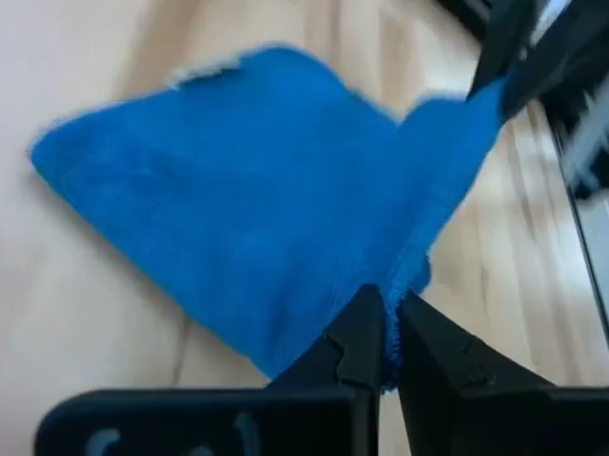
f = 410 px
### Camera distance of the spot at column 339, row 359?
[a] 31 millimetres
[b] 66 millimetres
[b] 66 millimetres

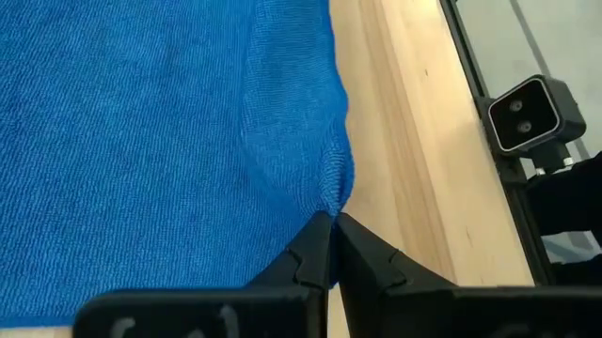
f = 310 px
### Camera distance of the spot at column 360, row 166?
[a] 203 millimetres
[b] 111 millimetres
[a] 203 millimetres

